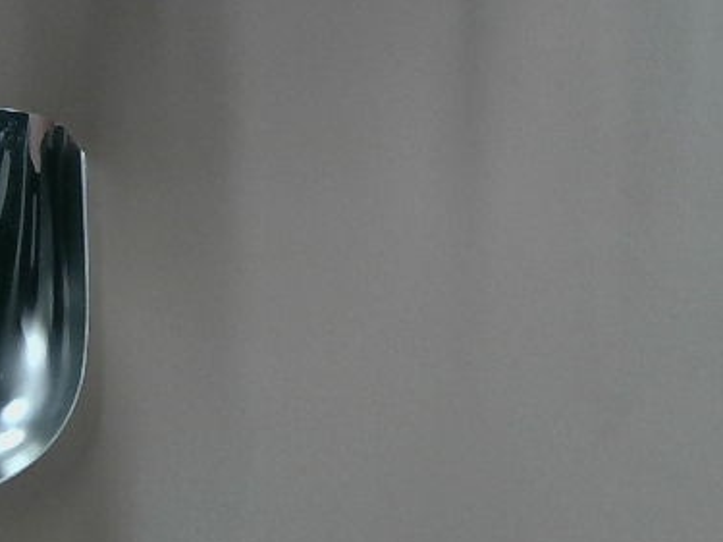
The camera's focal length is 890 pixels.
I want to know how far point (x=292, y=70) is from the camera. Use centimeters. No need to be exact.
about 36cm
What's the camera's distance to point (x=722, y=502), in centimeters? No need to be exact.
about 40cm
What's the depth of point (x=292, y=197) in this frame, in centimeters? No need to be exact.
about 37cm
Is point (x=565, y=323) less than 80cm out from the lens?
yes
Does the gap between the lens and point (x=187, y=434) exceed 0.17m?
yes
